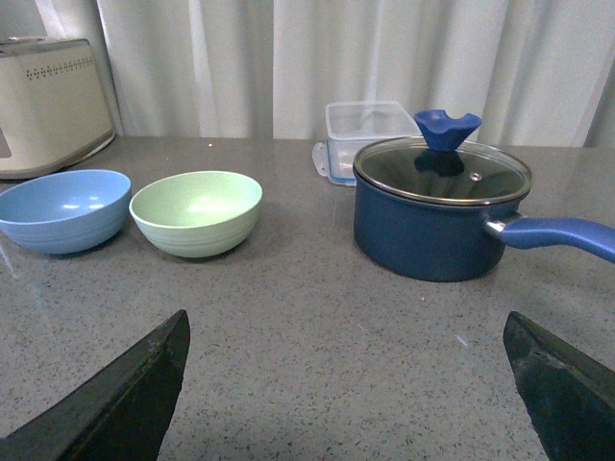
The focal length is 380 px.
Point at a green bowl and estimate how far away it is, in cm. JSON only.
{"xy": [197, 213], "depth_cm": 44.3}
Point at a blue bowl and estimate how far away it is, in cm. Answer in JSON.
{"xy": [56, 226], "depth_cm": 35.2}
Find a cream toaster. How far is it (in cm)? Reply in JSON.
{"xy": [56, 124], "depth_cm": 57.1}
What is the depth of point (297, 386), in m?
0.256
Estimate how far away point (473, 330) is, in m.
0.301
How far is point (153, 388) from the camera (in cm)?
8.0
